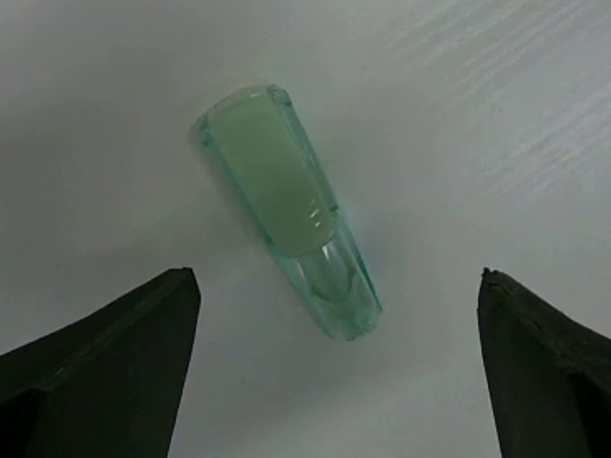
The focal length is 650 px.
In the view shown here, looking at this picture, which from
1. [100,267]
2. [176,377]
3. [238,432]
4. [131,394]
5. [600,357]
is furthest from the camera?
[238,432]

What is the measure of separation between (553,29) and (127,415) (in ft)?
0.507

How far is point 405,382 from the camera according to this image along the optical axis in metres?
0.226

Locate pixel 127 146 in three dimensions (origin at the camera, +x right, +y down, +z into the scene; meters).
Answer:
(-0.051, -0.024, 0.190)

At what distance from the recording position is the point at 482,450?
240 mm

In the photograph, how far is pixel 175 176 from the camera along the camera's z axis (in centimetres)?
19.4

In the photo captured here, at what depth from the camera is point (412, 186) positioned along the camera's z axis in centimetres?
20.0

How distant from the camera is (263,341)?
0.217m

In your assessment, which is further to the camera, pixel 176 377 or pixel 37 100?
pixel 37 100

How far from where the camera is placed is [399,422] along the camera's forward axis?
0.762 ft

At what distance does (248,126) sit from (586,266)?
0.123 metres

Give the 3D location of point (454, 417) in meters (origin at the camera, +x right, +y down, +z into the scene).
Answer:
(0.054, 0.068, 0.233)

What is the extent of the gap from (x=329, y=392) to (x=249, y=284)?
4.9 cm

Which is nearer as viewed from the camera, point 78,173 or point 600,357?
point 600,357

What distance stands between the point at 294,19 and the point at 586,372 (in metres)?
0.130

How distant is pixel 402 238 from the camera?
0.676 ft

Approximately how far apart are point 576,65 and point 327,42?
2.98 inches

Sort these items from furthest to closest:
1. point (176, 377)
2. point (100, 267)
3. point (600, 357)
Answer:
point (100, 267) → point (176, 377) → point (600, 357)

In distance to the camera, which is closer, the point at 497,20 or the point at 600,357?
the point at 600,357

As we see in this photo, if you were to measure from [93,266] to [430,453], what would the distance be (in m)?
0.136

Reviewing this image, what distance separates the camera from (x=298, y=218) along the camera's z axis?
190mm

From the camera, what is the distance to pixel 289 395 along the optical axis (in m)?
0.225

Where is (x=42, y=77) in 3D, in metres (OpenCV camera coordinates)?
(-0.072, -0.042, 0.182)
